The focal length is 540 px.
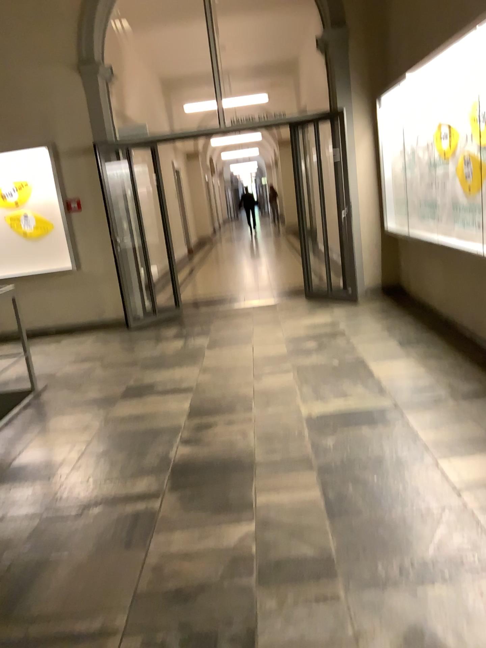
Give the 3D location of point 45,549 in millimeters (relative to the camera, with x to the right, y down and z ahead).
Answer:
(-859, 984, 2348)

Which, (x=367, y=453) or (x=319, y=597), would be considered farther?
(x=367, y=453)

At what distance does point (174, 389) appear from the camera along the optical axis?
415cm

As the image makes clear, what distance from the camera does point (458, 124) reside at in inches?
157

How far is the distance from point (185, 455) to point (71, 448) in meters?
0.79

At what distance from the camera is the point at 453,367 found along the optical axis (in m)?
3.93

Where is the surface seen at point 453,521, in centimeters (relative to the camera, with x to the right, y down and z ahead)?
(85, 81, 219)

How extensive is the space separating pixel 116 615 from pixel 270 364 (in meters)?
2.71

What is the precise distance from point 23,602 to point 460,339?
3.64 metres

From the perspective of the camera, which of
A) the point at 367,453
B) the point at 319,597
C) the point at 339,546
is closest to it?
the point at 319,597

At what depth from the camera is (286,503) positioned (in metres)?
2.46

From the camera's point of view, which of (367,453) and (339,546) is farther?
(367,453)

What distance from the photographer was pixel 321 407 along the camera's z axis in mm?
3482

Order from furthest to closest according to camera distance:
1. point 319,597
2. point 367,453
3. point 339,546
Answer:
point 367,453 > point 339,546 > point 319,597

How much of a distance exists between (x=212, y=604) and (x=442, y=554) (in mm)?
866

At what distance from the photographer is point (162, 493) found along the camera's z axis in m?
2.68

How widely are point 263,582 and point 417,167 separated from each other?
12.9ft

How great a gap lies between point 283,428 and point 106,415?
133 centimetres

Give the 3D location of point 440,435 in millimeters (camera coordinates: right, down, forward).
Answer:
(1062, 612, 2930)

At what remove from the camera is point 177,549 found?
7.31 feet

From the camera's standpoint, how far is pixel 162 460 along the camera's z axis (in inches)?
119

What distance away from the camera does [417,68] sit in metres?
4.43
